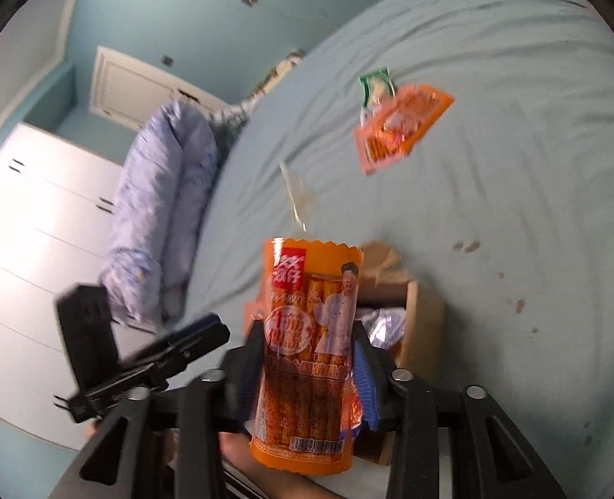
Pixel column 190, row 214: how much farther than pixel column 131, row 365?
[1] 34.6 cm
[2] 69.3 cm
[2]
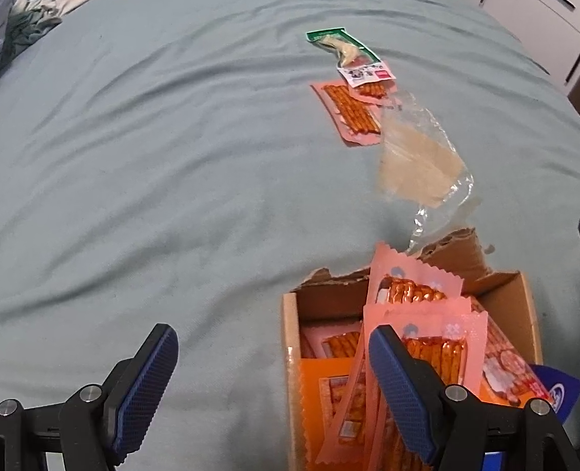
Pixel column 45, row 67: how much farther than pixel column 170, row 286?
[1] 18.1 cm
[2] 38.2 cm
[1]
